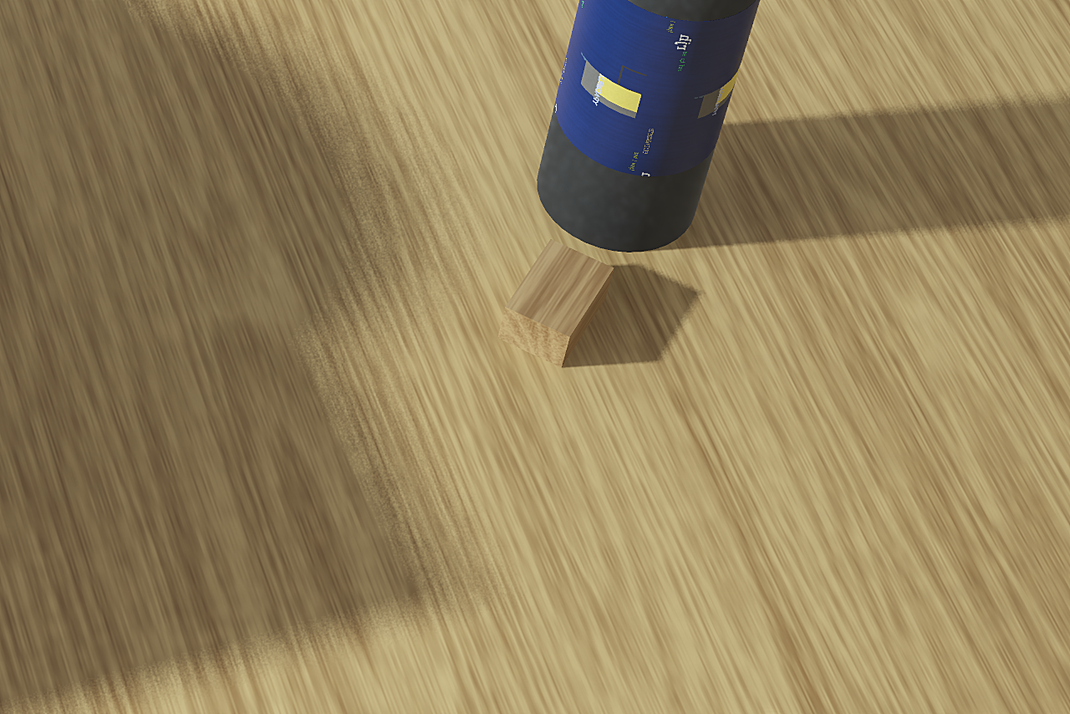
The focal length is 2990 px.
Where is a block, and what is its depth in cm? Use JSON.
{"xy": [555, 303], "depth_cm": 104.1}
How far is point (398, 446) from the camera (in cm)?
101.0
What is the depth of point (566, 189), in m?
1.076
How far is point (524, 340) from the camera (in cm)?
104.3
